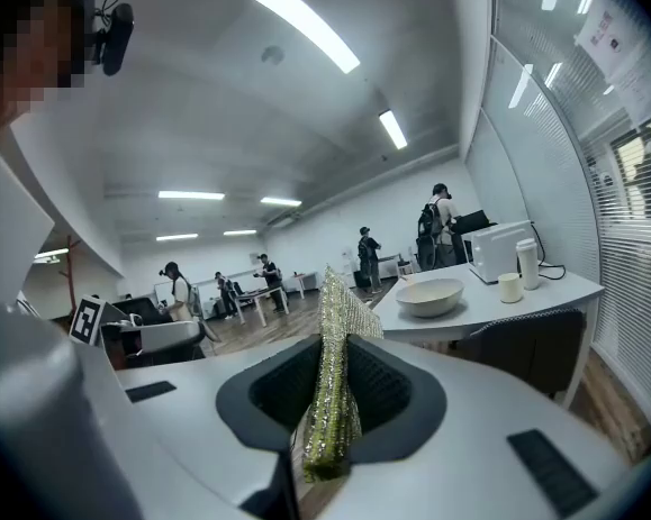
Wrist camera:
For my depth test, please say which of the pan at (431, 295) and the scrubber at (338, 365) is the farther object.
The pan
Find the depth of the surface at (205, 175). Round it.
3.2 m
How much further from the lens than the surface at (455, 173) is the surface at (336, 235)? Round it.
2.1 m
Please compare the surface at (332, 116) and the surface at (297, 309) and say which is nearer to the camera.
The surface at (332, 116)
Now find how far the pan at (431, 295) is from the scrubber at (338, 365). Round it.
0.8 m
Of the surface at (250, 157) and the surface at (335, 258), which is a longer way from the camera?
The surface at (335, 258)
